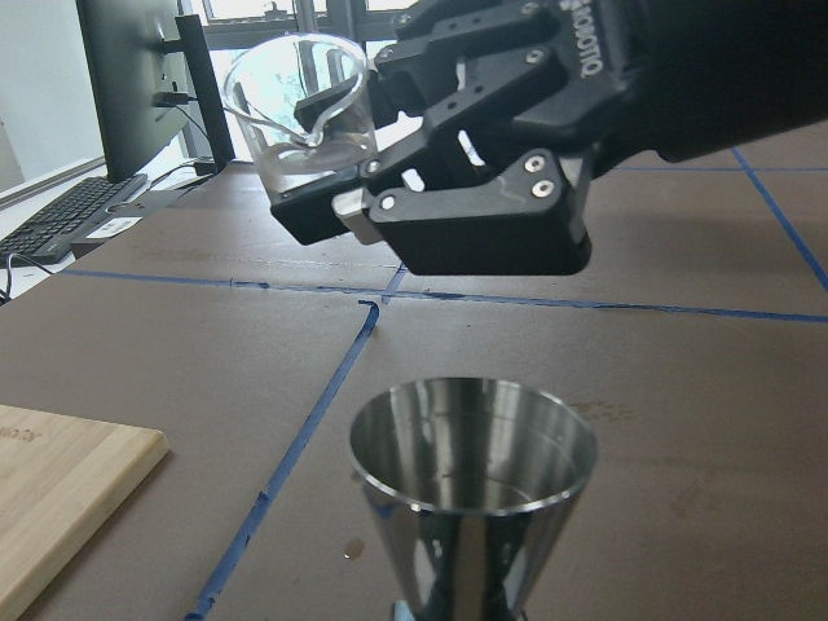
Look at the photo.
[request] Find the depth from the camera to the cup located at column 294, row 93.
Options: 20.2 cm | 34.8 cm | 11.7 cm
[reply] 20.2 cm
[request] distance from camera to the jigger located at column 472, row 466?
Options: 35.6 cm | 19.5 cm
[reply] 19.5 cm
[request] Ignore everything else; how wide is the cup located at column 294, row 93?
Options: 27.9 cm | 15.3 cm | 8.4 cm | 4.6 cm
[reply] 4.6 cm
